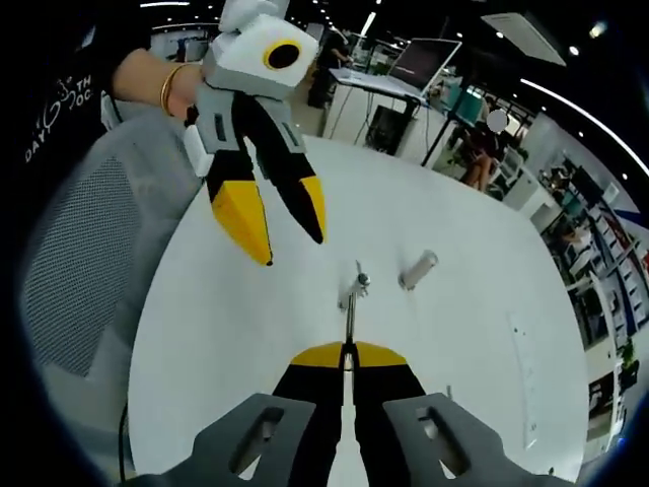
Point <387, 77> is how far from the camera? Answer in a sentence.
I'd estimate 63.8 cm.
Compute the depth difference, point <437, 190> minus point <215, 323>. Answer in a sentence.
Point <437, 190> is 30.7 cm farther back.
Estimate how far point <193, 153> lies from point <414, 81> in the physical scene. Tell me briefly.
approx 68.3 cm
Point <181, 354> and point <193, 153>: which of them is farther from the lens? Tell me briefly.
Point <181, 354>, by depth.
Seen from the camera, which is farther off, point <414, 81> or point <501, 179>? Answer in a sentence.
That's point <501, 179>.
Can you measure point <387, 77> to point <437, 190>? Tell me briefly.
About 54.9 cm, straight-line.
